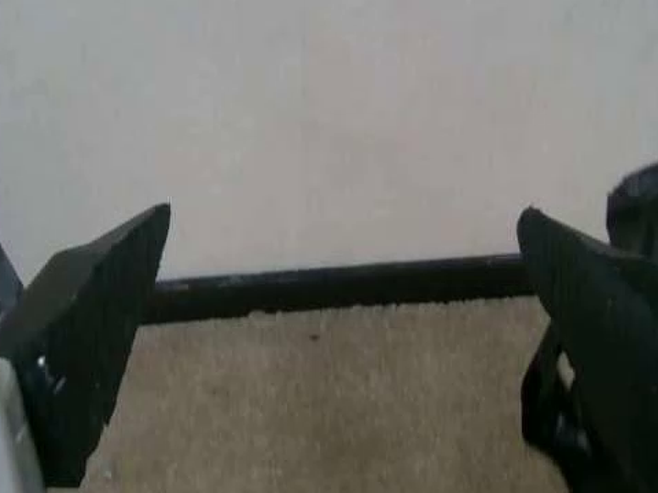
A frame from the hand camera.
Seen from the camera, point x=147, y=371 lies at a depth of 511 millimetres.
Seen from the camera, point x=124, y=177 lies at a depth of 428 millimetres.
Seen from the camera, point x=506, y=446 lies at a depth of 479 millimetres.
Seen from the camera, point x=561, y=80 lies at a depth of 406 millimetres.
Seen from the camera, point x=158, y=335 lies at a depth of 537 millimetres.
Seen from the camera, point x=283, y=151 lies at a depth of 426 millimetres.
